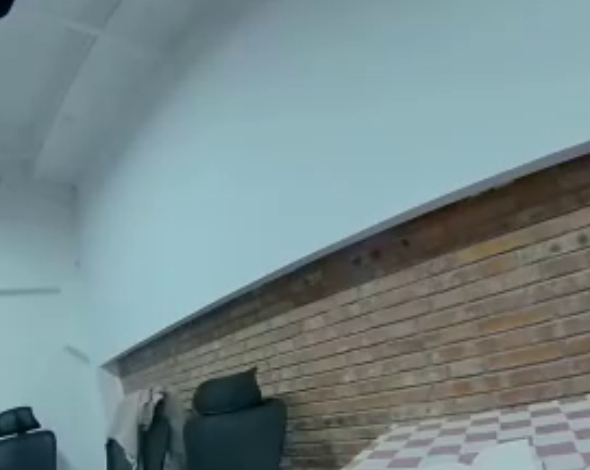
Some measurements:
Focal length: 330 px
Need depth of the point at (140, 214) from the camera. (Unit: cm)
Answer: 206.4cm.
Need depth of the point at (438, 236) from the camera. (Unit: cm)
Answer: 105.6cm.
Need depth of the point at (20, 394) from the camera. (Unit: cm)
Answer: 188.9cm.
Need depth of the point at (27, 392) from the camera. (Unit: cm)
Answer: 193.0cm.
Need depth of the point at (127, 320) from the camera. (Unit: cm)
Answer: 207.1cm.
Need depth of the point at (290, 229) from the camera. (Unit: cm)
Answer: 128.1cm.
